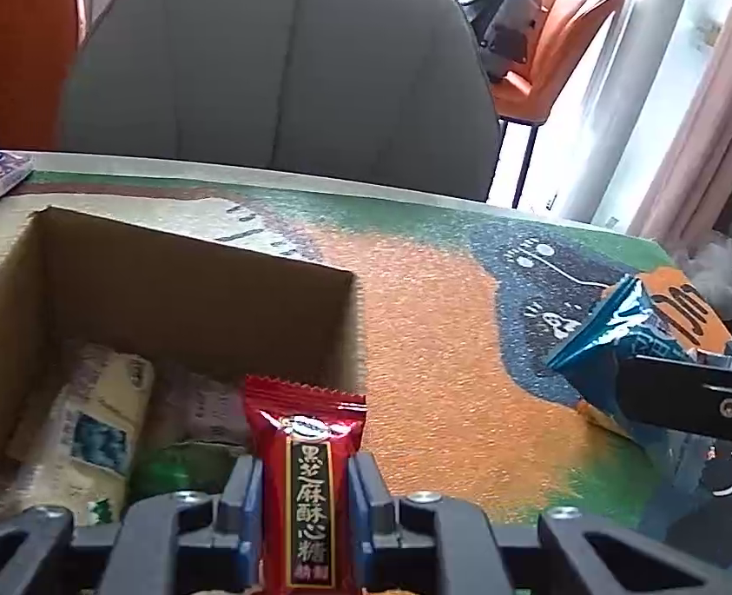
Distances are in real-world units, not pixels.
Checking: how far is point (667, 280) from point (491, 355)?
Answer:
26.5 centimeters
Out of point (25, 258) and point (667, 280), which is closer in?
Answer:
Point (25, 258)
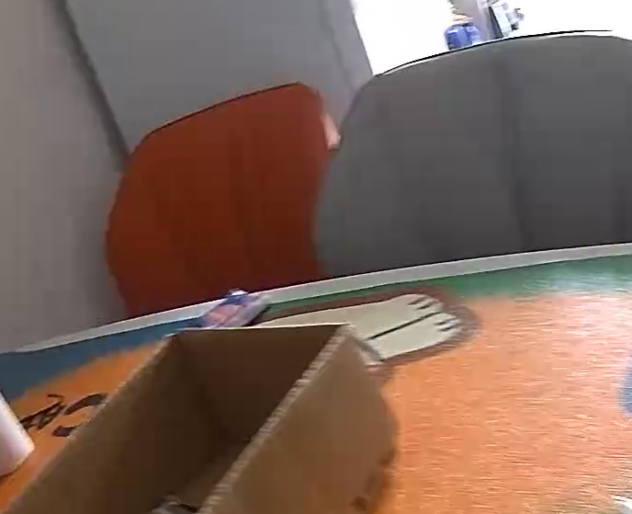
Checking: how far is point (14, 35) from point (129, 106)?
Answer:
26.3 centimeters
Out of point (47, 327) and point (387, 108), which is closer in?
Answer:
Point (387, 108)
